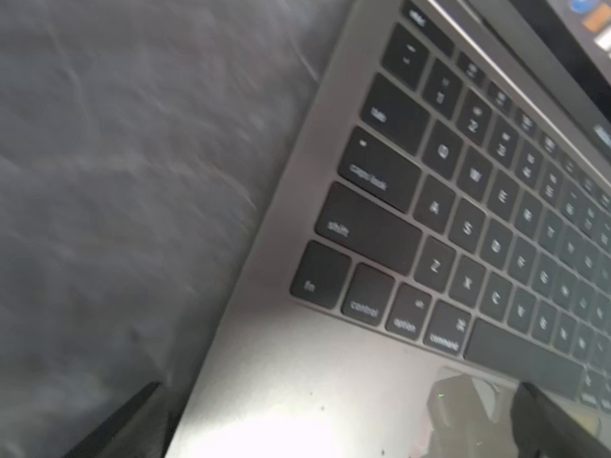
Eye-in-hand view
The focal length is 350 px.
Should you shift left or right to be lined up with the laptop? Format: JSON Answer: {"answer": "right"}
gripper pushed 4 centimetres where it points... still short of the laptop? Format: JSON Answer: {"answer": true}
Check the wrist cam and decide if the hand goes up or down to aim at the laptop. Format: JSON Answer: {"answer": "up"}
